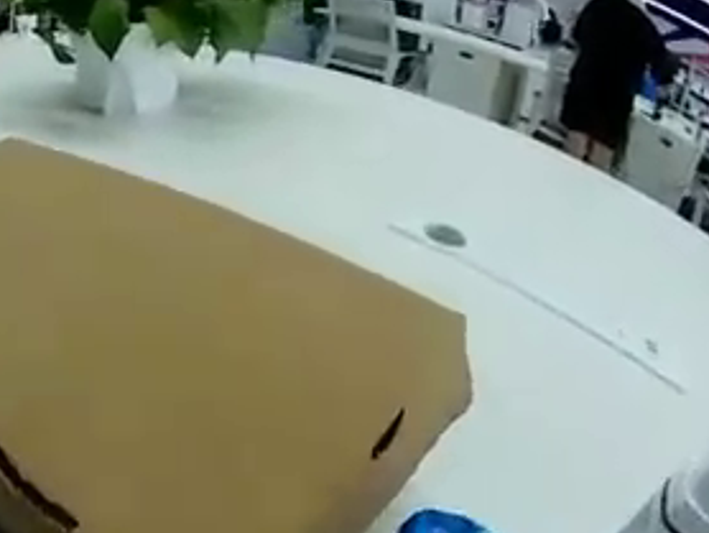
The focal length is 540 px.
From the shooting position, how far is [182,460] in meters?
0.119

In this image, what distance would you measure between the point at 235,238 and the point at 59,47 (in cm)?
69.2

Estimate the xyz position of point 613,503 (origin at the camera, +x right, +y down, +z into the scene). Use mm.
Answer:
(159, 119, 264)

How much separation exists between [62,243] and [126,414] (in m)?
0.102

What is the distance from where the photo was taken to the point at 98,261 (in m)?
0.187

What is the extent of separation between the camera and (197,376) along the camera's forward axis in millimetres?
145

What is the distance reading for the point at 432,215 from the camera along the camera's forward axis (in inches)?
20.53

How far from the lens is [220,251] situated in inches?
8.06

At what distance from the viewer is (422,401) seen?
16.6 centimetres

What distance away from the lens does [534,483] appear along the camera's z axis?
0.862 feet

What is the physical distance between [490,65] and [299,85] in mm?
2345

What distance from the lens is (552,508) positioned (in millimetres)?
251

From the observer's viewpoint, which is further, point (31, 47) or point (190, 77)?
point (31, 47)

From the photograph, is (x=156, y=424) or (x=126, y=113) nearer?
(x=156, y=424)

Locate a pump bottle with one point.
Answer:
(679,511)

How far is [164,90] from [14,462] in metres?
0.672

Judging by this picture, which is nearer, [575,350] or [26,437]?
[26,437]

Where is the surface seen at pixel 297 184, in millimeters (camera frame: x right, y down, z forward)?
(-53, -80, 522)
